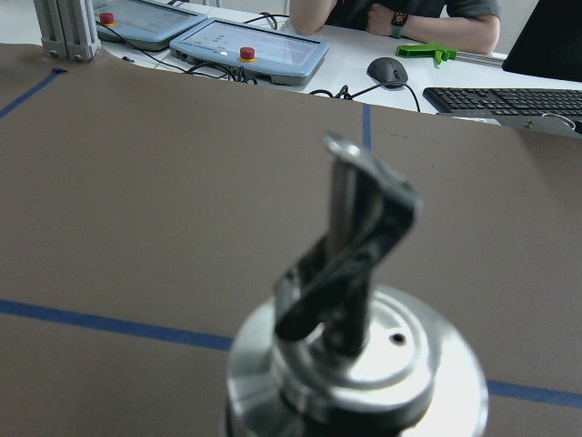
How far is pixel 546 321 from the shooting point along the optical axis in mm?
329

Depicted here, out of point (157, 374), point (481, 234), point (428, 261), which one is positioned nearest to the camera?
point (157, 374)

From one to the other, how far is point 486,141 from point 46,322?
522mm

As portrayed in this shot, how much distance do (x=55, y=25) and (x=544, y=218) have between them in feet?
2.021

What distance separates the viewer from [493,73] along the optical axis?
3.384 feet

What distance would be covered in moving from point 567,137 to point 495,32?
66.5 centimetres

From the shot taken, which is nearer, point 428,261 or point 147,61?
point 428,261

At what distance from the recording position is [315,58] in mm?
880

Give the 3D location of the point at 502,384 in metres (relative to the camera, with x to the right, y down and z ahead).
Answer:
(0.142, 0.113, 0.283)

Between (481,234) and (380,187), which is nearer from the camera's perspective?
(380,187)

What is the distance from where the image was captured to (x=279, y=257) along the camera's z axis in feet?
1.134

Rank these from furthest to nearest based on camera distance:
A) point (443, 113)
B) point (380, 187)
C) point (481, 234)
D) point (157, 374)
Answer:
1. point (443, 113)
2. point (481, 234)
3. point (157, 374)
4. point (380, 187)

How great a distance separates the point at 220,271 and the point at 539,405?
0.238 meters

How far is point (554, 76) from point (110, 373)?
2.383 feet

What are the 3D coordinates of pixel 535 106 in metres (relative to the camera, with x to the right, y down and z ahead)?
(0.496, -0.227, 0.857)

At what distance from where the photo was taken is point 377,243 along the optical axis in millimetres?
136

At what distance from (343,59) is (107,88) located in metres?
0.611

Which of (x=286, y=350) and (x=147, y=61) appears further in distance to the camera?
(x=147, y=61)

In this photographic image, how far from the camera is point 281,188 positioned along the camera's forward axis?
41.5cm

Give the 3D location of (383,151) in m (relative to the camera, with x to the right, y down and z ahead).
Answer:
(0.107, -0.077, 0.494)

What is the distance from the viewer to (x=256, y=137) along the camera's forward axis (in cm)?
48.1

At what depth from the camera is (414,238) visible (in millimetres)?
384

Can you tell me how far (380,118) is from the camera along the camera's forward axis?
55.5 centimetres
